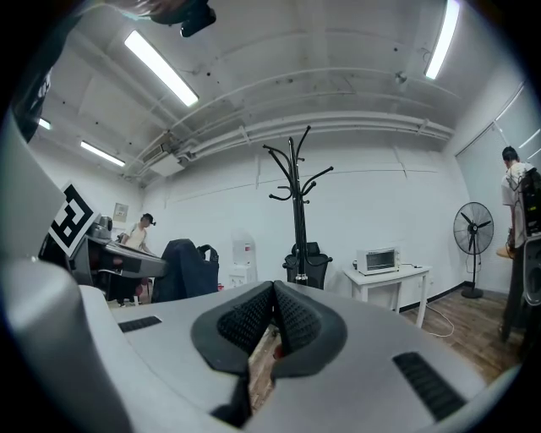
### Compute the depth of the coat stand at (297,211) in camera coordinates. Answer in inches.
24.8 in.

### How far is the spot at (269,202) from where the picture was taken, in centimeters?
207.9 cm.

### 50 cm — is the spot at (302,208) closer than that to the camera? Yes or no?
No.

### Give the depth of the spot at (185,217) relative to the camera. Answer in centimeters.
252.8 cm.

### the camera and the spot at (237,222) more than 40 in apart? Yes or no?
Yes.

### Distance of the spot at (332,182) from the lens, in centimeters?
188.2 cm.

